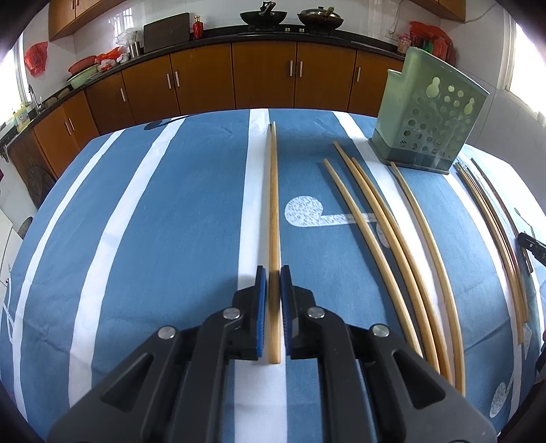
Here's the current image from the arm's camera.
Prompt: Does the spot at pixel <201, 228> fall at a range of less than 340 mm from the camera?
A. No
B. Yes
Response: B. Yes

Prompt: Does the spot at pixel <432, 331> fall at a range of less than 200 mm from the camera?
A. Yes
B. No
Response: A. Yes

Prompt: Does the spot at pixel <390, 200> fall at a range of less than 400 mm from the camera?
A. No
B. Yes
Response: B. Yes

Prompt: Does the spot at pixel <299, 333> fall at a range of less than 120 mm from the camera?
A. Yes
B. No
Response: A. Yes

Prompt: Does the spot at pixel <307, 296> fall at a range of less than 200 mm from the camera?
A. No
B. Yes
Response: B. Yes

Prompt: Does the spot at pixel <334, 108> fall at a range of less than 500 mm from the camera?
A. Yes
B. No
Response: B. No

